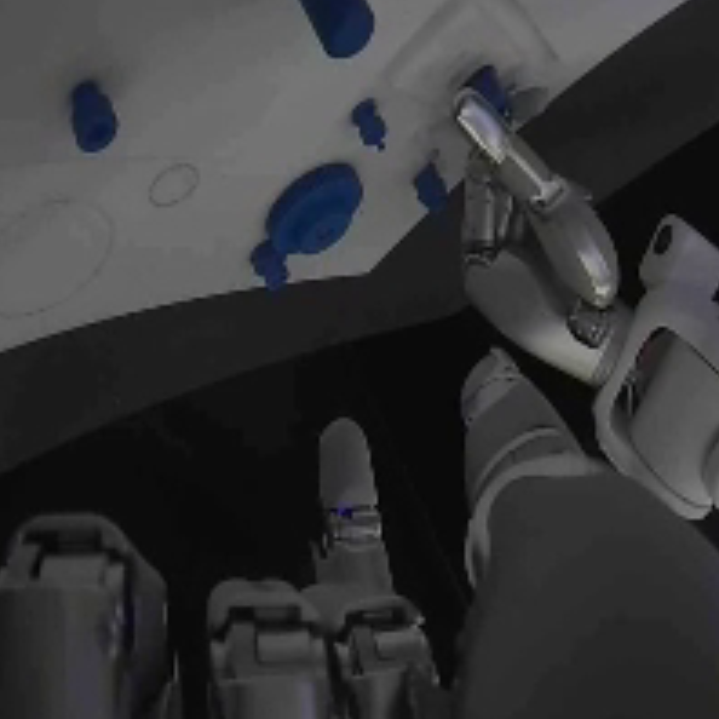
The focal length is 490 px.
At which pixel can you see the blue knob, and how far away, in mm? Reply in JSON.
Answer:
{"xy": [306, 219], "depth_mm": 290}

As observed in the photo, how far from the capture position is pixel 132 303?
10.86 inches

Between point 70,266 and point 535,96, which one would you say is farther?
point 535,96

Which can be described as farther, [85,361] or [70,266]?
[85,361]

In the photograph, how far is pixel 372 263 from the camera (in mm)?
453

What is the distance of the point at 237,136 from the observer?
0.218m

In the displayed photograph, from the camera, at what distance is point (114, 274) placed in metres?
0.244

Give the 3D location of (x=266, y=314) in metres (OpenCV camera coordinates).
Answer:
(-0.079, -0.033, 0.425)

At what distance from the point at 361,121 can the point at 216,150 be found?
0.076 m

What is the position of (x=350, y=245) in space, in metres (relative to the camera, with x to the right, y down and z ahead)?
(-0.008, -0.073, 0.396)

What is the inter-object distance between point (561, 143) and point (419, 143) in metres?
0.196

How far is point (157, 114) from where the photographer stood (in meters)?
0.170

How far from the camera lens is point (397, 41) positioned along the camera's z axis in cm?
22.3

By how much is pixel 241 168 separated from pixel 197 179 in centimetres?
2.3

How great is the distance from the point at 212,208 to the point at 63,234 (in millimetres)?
78

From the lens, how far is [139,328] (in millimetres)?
310

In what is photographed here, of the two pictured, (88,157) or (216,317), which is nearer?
(88,157)

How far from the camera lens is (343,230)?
314 millimetres
